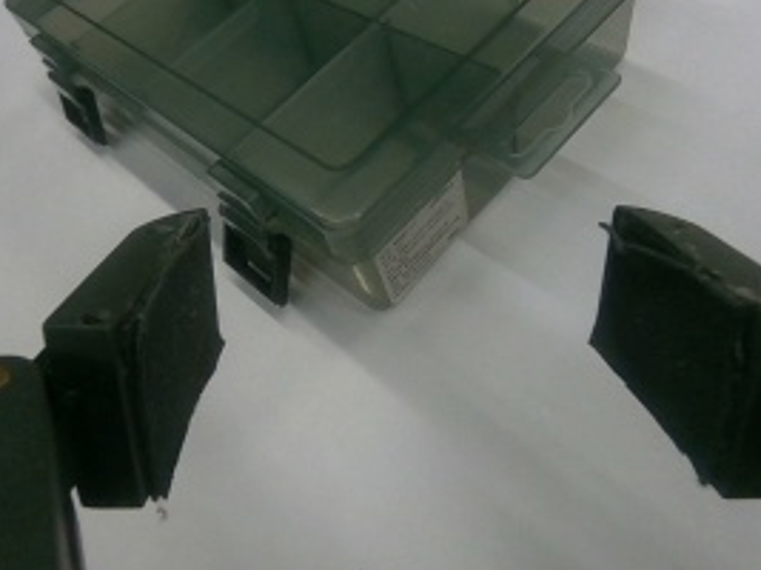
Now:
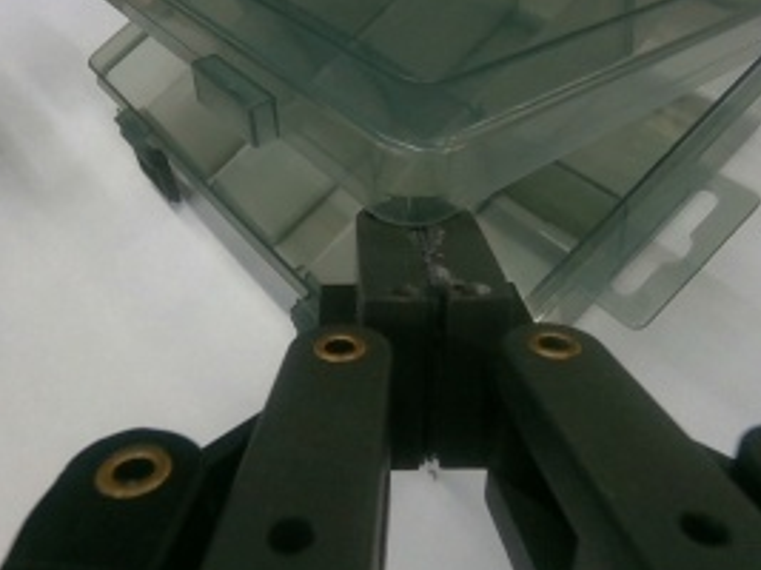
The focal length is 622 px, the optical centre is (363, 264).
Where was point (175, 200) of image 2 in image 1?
[99, 143]
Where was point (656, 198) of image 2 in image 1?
[538, 78]
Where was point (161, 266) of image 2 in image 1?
[83, 204]
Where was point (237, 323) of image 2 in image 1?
hidden
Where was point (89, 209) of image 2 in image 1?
[8, 162]
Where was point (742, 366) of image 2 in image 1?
hidden
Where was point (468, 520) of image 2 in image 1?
[388, 384]
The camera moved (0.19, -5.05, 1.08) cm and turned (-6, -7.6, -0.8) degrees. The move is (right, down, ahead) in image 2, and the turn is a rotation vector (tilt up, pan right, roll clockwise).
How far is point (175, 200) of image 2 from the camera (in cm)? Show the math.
Same point in image 1: (99, 143)
Lens distortion: small
Without the rotation = (99, 143) rotated by (6, 7.6, 0.8) degrees = (188, 78)
Disparity in y = 78 - 200 = -122 px
Pixels from centre = 78 - 264 = -186 px
Depth = (focal length × move down - pixels from centre × move ahead) / disparity = (622 × (-5.05) - (-186) × 1.08) / (-122) = (-3141.1 - (-200.88)) / (-122) = -2940.22 / (-122) = 24.1 cm
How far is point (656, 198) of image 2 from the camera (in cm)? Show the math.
Same point in image 1: (538, 78)
Lens distortion: small
Without the rotation = (538, 78) rotated by (6, 7.6, 0.8) degrees = (643, -4)
Disparity in y = -4 - 198 = -202 px
Pixels from centre = -4 - 264 = -268 px
Depth = (focal length × move down - pixels from centre × move ahead) / disparity = (622 × (-5.05) - (-268) × 1.08) / (-202) = (-3141.1 - (-289.44)) / (-202) = -2851.66 / (-202) = 14.1 cm
